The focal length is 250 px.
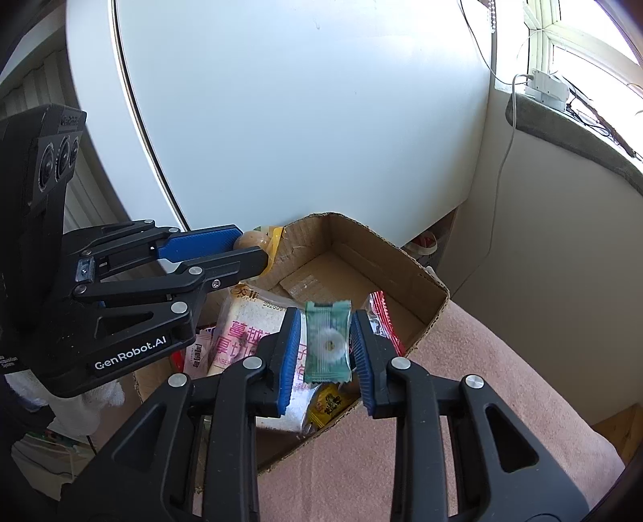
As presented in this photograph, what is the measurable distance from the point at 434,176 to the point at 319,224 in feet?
0.909

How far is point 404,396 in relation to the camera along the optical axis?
6.5 cm

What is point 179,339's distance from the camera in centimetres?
8.6

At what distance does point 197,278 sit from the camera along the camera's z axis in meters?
0.105

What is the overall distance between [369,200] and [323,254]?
0.110 m

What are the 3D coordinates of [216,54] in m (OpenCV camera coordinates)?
(-0.083, -0.155, 0.130)

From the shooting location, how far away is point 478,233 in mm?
577

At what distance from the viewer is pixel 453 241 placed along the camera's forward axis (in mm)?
680

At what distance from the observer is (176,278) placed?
101mm

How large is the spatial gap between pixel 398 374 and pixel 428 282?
14.2 centimetres

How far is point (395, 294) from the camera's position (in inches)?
9.74

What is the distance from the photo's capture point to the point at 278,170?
0.233m

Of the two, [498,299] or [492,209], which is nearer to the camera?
[492,209]

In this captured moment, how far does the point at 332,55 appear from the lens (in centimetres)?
18.3

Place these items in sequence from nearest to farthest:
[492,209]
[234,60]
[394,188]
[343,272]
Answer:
[234,60]
[343,272]
[394,188]
[492,209]

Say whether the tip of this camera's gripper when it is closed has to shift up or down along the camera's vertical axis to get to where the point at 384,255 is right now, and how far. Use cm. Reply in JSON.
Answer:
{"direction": "up", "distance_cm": 3.5}

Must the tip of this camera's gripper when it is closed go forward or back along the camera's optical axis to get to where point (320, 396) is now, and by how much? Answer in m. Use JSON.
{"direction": "forward", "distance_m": 0.053}

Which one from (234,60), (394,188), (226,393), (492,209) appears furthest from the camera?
(492,209)

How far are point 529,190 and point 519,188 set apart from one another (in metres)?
0.027

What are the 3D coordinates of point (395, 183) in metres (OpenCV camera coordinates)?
(0.111, -0.108, 0.357)

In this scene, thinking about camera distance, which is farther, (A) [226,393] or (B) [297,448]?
(B) [297,448]

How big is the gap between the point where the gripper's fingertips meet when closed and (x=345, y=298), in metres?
0.130

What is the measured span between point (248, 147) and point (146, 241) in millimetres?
124

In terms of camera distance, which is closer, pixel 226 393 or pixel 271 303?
pixel 226 393

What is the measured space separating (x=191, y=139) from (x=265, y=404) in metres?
0.193

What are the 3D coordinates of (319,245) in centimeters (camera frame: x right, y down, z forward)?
(-0.4, -0.9, 29.4)

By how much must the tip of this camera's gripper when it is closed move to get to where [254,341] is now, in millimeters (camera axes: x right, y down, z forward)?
(-51, 27, 38)
